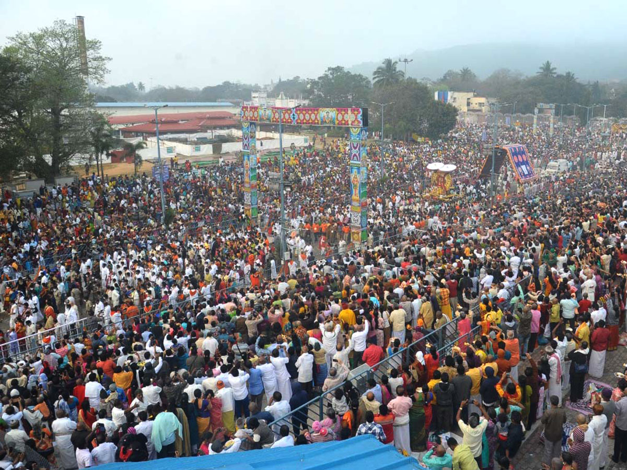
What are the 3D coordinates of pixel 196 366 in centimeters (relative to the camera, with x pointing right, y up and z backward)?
(-195, -220, -932)

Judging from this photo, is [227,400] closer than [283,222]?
Yes

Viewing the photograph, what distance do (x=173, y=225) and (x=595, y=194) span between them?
811 inches

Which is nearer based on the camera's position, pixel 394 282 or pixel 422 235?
pixel 394 282

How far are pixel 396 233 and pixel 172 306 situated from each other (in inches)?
445

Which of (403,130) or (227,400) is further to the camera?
(403,130)

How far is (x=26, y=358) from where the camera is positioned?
39.9ft

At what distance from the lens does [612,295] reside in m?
11.3

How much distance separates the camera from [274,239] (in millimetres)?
21938

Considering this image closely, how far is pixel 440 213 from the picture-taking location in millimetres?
25391

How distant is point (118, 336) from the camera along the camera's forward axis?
1142 centimetres

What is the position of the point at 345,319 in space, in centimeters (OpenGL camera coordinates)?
(62, -165, -1094)

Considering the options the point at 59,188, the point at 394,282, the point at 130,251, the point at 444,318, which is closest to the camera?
the point at 444,318

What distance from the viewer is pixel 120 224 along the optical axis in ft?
77.2

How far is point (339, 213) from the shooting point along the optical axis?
25375 mm

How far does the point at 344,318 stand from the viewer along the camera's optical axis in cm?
1094

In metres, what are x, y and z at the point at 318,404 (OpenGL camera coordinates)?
(0.08, -2.56, -8.43)

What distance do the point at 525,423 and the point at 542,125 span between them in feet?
236

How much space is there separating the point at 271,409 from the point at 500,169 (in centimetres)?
3242

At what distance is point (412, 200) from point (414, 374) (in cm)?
2176

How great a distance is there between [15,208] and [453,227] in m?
18.3

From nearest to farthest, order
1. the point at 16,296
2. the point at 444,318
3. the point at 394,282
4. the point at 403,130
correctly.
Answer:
1. the point at 444,318
2. the point at 394,282
3. the point at 16,296
4. the point at 403,130

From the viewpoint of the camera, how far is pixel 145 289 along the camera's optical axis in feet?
52.3
